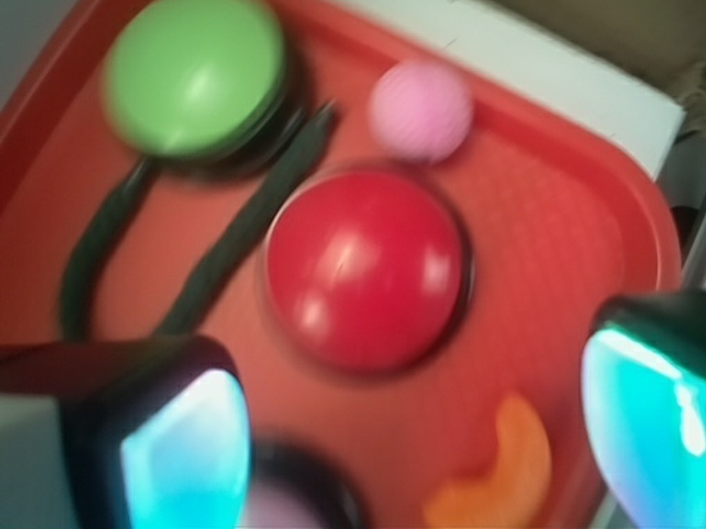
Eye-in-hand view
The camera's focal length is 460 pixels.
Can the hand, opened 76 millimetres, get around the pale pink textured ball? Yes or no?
yes

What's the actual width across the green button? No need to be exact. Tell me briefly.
Around 77 millimetres across.

